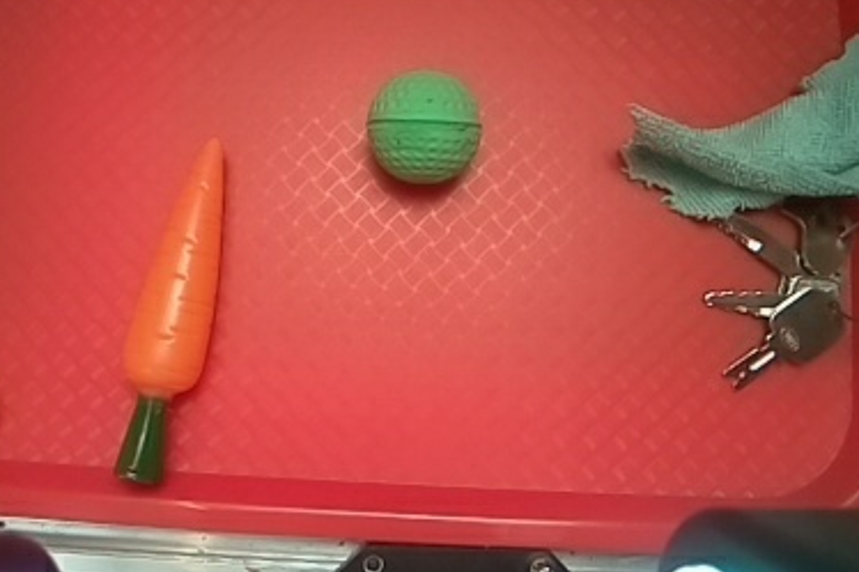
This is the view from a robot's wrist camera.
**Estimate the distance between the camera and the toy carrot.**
28.1 centimetres

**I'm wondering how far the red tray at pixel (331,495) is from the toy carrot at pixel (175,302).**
9.3 centimetres

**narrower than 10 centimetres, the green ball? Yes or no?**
yes

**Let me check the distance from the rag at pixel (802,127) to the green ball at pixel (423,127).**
14.4 centimetres

